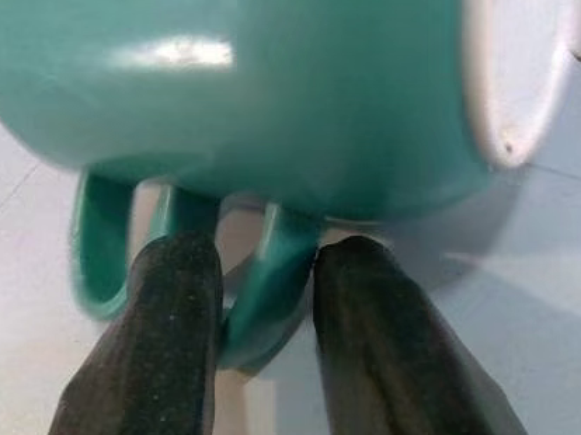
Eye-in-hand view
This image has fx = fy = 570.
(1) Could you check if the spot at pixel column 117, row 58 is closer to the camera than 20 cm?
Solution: Yes.
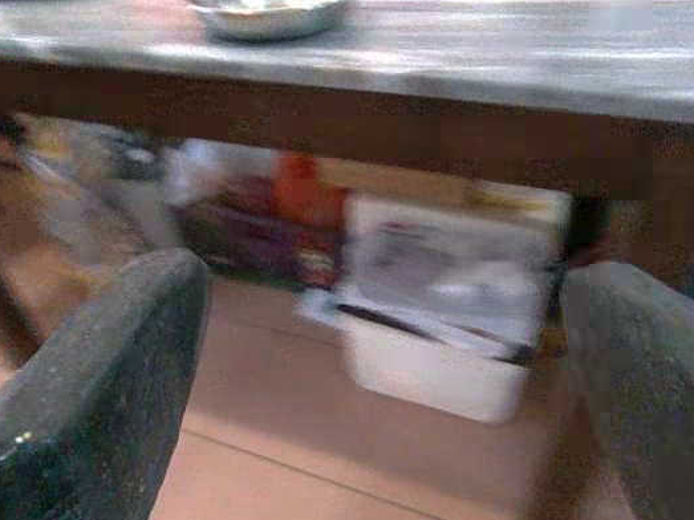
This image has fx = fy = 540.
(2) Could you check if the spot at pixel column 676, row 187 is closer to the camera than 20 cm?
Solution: No.
